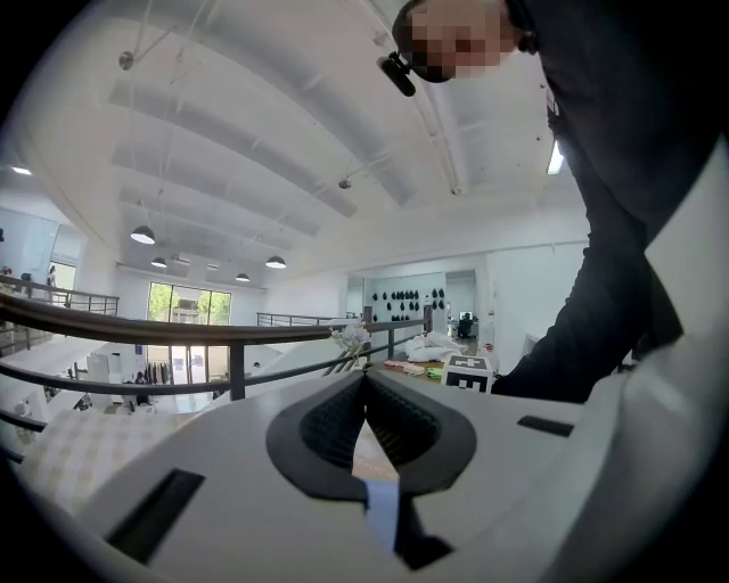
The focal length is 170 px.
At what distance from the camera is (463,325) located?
4109 mm

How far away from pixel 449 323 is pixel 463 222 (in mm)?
2725

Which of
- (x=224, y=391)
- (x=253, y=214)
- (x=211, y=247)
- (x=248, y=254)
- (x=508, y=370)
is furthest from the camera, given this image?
(x=248, y=254)

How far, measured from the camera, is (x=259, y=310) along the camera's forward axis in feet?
19.251

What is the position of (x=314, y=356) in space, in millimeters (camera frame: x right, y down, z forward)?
(-759, 1082, 2533)

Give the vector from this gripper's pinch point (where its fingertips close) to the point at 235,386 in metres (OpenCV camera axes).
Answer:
(-0.513, 0.337, 0.421)

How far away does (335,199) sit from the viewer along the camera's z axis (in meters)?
3.658

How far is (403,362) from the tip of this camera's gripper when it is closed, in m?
1.195

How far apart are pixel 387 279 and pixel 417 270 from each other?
0.986m

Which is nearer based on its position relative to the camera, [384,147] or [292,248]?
[384,147]

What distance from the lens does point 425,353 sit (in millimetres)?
1194

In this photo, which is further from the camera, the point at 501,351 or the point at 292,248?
the point at 292,248

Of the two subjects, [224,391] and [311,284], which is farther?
[311,284]

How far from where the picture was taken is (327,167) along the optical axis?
278.1cm

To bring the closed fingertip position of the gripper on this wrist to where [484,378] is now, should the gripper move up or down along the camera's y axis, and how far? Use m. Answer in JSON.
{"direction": "down", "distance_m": 0.057}

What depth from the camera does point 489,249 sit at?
8.376ft

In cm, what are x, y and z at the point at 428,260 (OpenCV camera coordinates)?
(127.6, -54.5, 321.7)

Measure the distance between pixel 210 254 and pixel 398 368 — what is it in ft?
20.494

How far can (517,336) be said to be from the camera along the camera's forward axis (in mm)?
2203

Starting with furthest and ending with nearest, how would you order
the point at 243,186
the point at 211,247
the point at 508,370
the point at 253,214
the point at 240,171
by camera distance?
the point at 211,247 > the point at 253,214 > the point at 243,186 > the point at 240,171 > the point at 508,370

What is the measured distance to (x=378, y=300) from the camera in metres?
5.335

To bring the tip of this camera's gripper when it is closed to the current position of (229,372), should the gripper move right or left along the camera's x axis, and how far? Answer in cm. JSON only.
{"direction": "left", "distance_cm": 52.8}

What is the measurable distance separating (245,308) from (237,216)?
3.334 meters

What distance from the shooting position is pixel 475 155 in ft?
6.688

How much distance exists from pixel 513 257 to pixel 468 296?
1.980m

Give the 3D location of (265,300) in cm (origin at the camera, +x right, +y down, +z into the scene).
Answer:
(-367.1, 45.6, 597.5)

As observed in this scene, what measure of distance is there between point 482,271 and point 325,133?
428.4 centimetres
